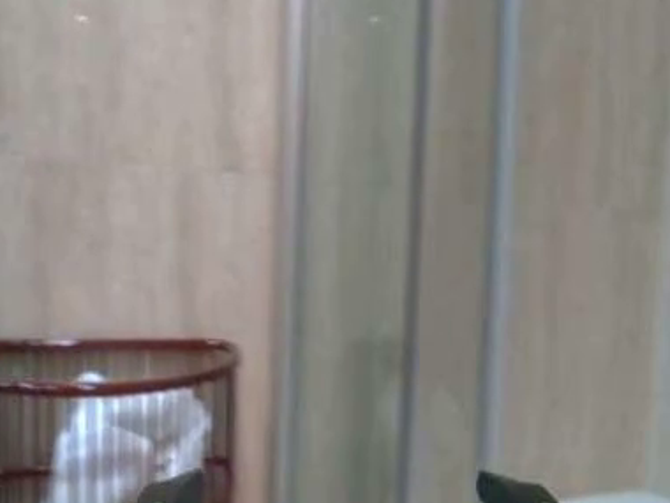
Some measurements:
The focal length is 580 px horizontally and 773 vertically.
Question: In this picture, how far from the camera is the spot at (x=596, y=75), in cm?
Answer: About 112.8 cm

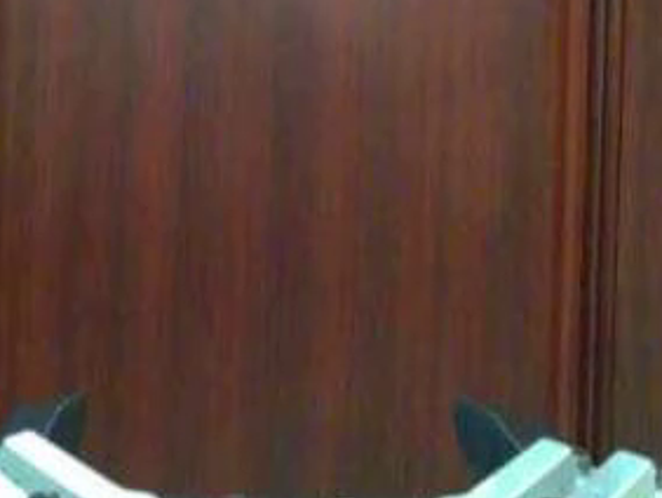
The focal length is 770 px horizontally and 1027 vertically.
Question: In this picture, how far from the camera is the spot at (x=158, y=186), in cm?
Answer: About 48.6 cm

